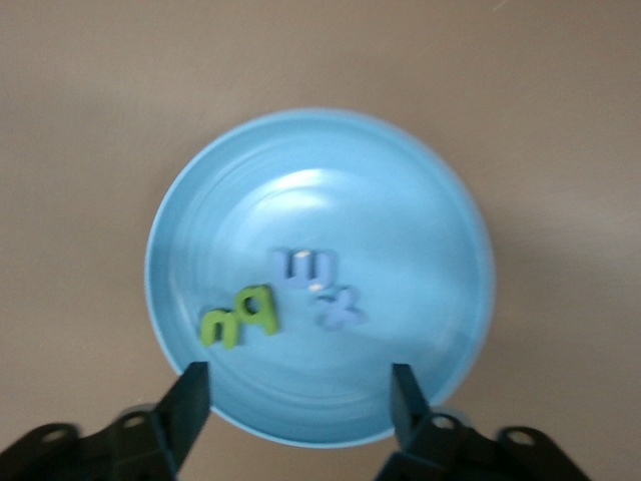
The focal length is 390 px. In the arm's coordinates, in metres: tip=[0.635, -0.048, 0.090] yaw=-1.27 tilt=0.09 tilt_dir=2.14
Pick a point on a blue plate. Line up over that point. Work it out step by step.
Blue plate: at (421, 200)
Where the gripper would land: (319, 326)
Gap right in the picture ~ 0.061 m
Gap up in the picture ~ 0.079 m
Picture right, in the arm's axes = (cos(yaw), sin(yaw)) = (cos(-1.27), sin(-1.27)) = (0.296, -0.955)
Picture up, in the arm's axes = (-sin(yaw), cos(yaw)) = (0.955, 0.296)
Move = gap right * picture right + gap up * picture up = 0.061 * (0.296, -0.955) + 0.079 * (0.955, 0.296) = (0.094, -0.035) m
Goal = tip + move = (0.635, -0.048) + (0.094, -0.035) = (0.729, -0.083) m
Distance to move = sqrt(0.094**2 + (-0.035)**2) = 0.100 m
Lined up already (within 0.02 m)? 0.100 >= 0.02, so no
